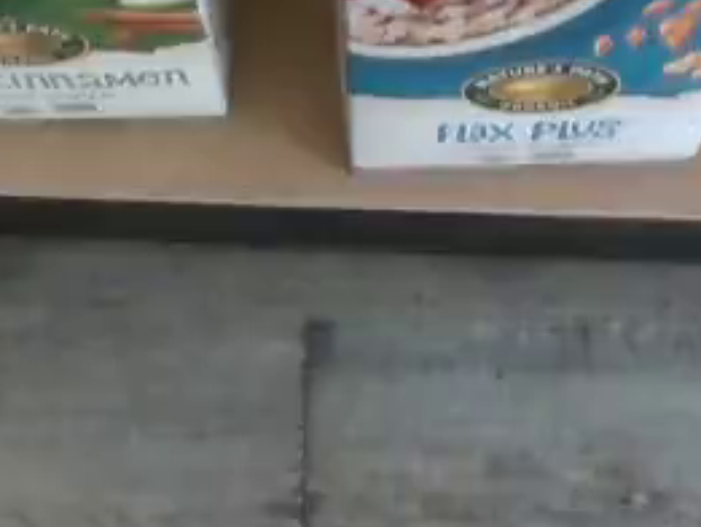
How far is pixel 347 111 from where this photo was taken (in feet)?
1.812

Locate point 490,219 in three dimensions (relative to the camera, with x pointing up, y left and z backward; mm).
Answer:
(17, -53, -618)

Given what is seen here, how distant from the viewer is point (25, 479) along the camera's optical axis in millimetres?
664

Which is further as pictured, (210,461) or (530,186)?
(210,461)

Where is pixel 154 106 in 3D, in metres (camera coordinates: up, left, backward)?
(0.056, 0.070, -0.590)

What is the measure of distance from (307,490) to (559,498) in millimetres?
104

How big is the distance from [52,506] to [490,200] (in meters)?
0.221

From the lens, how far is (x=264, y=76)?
61.4cm

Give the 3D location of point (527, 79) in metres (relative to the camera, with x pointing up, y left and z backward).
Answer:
(0.057, -0.056, -0.517)

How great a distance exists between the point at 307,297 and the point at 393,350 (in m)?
0.043

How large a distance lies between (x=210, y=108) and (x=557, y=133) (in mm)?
127

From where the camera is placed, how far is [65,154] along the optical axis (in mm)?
610

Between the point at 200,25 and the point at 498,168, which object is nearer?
the point at 200,25

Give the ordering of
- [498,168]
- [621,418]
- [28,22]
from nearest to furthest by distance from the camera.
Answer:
[28,22], [498,168], [621,418]

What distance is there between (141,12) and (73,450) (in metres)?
0.225

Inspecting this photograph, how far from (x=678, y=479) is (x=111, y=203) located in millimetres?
254

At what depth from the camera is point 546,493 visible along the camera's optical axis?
25.85 inches

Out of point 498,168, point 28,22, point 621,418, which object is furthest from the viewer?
point 621,418

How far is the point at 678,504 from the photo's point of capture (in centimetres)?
65.5

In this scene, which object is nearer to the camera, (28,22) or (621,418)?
(28,22)

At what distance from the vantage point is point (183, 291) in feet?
2.231

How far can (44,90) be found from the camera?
57.1cm

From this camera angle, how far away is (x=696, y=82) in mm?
525
